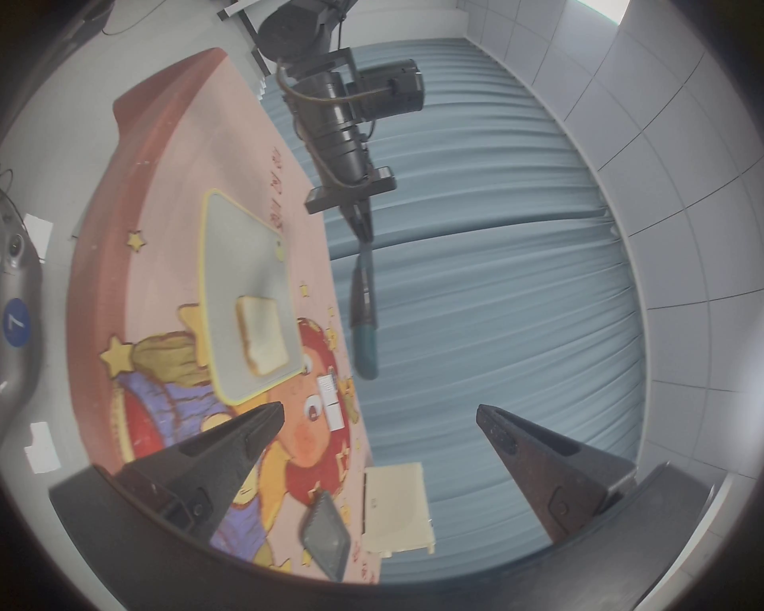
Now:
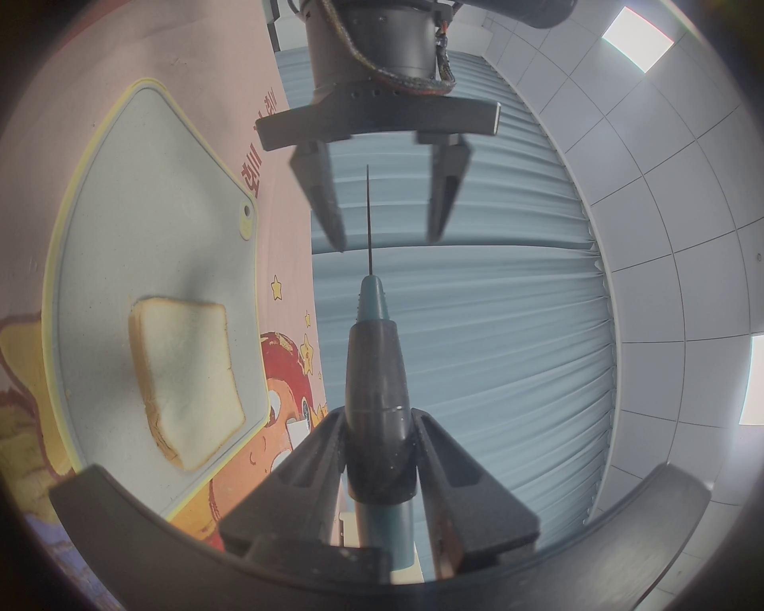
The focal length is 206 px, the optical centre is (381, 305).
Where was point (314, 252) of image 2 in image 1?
[334, 258]
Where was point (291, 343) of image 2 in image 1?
[318, 326]
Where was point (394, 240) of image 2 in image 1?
[403, 236]
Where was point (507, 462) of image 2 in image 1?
hidden
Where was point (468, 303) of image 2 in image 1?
[480, 285]
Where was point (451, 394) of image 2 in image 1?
[473, 372]
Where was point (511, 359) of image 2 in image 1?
[529, 334]
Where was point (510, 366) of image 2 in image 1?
[529, 341]
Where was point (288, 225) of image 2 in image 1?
[307, 243]
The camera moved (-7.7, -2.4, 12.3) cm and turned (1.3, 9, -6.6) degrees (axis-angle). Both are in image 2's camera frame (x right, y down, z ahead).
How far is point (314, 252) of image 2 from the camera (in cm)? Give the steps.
Match in image 1: (334, 258)
Lens distortion: small
With the camera's turn undone = (334, 258) rotated by (-1.3, -9, 6.6) degrees = (305, 254)
Disparity in x = 305 − 314 = -9 px, too small to triangulate
Estimated depth ≈ 98.1 cm
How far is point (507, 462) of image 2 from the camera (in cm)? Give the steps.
Match in image 1: hidden, so can't triangulate
Estimated depth ≈ 96.7 cm
